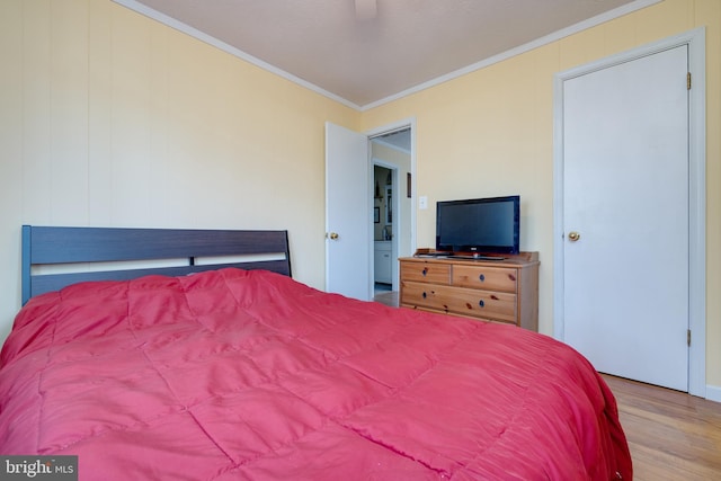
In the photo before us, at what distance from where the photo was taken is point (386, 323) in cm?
138

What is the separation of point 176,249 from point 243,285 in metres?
0.71

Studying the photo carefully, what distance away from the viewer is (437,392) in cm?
77

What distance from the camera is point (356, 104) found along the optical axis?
3.62 meters

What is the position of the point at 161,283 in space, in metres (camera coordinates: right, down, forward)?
(-1.10, 0.24, 1.68)

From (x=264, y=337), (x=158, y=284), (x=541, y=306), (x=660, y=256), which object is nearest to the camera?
(x=264, y=337)

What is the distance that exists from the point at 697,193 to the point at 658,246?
0.37 metres

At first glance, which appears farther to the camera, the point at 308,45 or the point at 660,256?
the point at 308,45

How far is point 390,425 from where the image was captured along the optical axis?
2.07 feet

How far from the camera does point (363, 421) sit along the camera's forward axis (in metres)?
0.65

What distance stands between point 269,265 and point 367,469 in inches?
91.8

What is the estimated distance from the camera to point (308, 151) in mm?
3117

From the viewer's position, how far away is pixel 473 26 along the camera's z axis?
2256 millimetres

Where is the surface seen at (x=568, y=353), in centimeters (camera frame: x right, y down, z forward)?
(74, 40, 108)

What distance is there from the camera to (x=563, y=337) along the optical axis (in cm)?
234

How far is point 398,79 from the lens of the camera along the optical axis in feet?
9.96

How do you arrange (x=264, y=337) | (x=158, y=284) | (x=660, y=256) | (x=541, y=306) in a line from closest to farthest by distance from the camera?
(x=264, y=337) → (x=158, y=284) → (x=660, y=256) → (x=541, y=306)

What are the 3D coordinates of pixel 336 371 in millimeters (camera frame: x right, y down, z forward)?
(-73, 395, 922)

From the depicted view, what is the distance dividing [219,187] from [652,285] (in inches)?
125

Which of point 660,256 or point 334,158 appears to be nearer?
point 660,256

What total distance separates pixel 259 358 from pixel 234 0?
2275 millimetres

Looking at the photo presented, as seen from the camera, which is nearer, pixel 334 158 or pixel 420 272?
pixel 420 272

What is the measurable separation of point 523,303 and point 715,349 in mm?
1074
